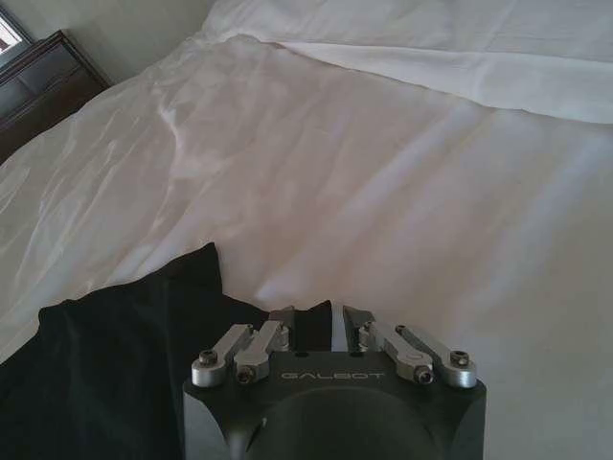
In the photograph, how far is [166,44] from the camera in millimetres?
2978

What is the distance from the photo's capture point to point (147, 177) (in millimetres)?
526

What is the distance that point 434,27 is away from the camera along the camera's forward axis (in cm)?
32.2

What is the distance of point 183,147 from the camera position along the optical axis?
0.526 meters

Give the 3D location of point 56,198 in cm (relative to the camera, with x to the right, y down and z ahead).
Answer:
(-42.3, -5.8, 63.8)

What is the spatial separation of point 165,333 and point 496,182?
0.792 ft

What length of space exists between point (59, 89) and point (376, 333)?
2974mm

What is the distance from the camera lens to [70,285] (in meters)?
0.411

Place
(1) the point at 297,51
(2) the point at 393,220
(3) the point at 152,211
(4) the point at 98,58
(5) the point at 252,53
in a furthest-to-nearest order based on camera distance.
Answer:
(4) the point at 98,58 → (5) the point at 252,53 → (1) the point at 297,51 → (3) the point at 152,211 → (2) the point at 393,220

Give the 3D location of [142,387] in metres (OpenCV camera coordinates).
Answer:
(-0.110, 0.106, 0.255)

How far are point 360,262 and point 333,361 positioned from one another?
0.113m

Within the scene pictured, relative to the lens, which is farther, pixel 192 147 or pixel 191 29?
pixel 191 29

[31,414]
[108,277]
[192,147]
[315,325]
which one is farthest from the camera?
[192,147]

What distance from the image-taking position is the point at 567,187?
199 millimetres

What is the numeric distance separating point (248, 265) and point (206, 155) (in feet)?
0.763

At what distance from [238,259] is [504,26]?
257 mm

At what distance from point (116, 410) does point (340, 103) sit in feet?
1.057

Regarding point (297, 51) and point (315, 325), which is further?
point (297, 51)

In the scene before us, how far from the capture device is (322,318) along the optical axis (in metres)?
0.224

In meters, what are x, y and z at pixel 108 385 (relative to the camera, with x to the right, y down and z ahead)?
(-0.140, 0.110, 0.268)

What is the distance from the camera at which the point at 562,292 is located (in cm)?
16.8

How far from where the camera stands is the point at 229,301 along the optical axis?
0.878ft
